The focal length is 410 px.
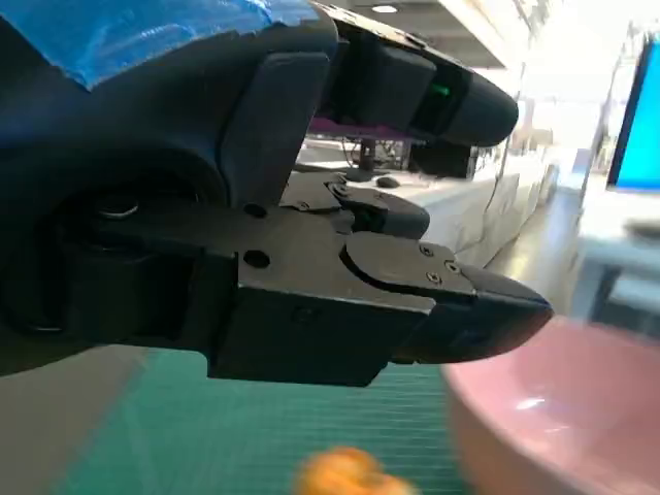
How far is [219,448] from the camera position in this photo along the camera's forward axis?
0.911 ft

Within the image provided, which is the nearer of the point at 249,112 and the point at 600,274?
the point at 249,112

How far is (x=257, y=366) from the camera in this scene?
70 mm

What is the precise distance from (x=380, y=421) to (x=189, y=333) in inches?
11.54

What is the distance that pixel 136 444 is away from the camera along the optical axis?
27.2cm

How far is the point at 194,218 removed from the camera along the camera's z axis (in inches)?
2.42

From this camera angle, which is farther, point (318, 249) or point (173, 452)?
point (173, 452)

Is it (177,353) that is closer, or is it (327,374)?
(327,374)

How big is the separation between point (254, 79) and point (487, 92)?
0.073 metres

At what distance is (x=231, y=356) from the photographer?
0.067 m

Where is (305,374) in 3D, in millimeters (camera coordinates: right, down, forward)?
(-4, 23, 75)

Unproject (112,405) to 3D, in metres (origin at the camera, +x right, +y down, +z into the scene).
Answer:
(-0.164, 0.118, 0.304)

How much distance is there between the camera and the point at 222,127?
2.49 inches

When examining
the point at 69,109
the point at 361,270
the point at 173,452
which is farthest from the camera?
the point at 173,452

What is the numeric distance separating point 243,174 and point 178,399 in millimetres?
300

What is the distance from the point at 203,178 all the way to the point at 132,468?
262 millimetres

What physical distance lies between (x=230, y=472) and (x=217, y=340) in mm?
236

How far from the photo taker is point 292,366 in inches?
2.85

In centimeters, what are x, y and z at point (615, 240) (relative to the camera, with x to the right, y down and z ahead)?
(65.6, -2.2, 91.7)

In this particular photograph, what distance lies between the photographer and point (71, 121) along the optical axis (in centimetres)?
4.9

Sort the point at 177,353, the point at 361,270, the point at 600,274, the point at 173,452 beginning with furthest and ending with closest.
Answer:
the point at 600,274 → the point at 177,353 → the point at 173,452 → the point at 361,270

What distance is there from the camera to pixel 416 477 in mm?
272

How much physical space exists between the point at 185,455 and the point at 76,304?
0.255 m
